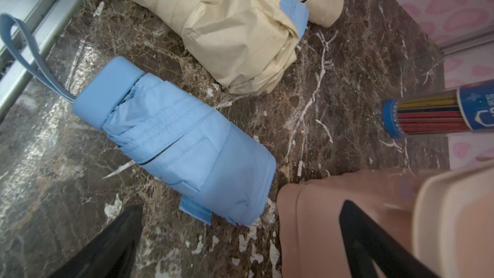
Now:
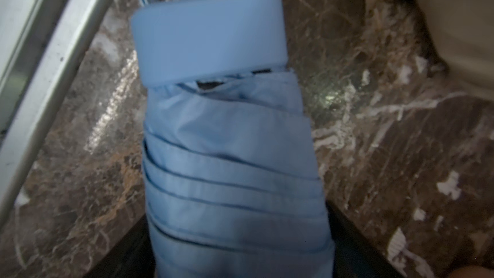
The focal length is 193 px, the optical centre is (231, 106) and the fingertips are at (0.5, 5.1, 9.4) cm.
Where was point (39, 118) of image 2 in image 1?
out of view
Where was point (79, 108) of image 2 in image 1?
[3, 142]
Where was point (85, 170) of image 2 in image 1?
[5, 186]
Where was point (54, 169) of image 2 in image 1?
out of view
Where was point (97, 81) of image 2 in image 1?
[19, 122]
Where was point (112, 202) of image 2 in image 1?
[28, 206]
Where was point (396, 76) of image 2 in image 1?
[206, 93]
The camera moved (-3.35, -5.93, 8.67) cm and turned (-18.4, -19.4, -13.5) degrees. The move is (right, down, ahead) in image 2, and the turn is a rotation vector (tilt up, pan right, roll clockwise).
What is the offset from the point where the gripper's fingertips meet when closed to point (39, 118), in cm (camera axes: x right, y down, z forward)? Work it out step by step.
In image 1: out of view, so can't triangulate
Depth by eye ≈ 8.4 cm
Right of the camera = (x - centre x) × depth / focal length = (39 - 231) × 8.4 / 193 = -8.4 cm
Down from the camera = (y - centre y) × depth / focal length = (118 - 106) × 8.4 / 193 = 0.5 cm
From the fingertips = (right, down, depth) - fingertips = (-8.4, 0.5, 8.4) - (0.5, 5.1, 9.4) = (-8.9, -4.6, -1.0) cm
Would closing now pinch that exact spot? no
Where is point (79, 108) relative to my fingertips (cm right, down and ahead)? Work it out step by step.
In image 1: (3, 142)
Lens distortion: small
Corrected for the turn = (3, 142) rotated by (18.4, 19.4, 13.5) degrees = (119, 43)
Disparity in y = 43 - 108 = -65 px
Pixels from centre = 43 - 106 = -63 px
Depth = (focal length × move down - pixels from centre × move ahead) / disparity = (193 × (-5.93) - (-63) × 8.67) / (-65) = (-1144.49 - (-546.21)) / (-65) = -598.28 / (-65) = 9.2 cm
Right of the camera = (x - centre x) × depth / focal length = (79 - 231) × 9.2 / 193 = -7.2 cm
Down from the camera = (y - centre y) × depth / focal length = (108 - 106) × 9.2 / 193 = 0.1 cm
From the fingertips = (right, down, depth) - fingertips = (-7.2, 0.1, 9.2) - (0.5, 5.1, 9.4) = (-7.7, -5.0, -0.2) cm
Would closing now pinch that exact spot? no
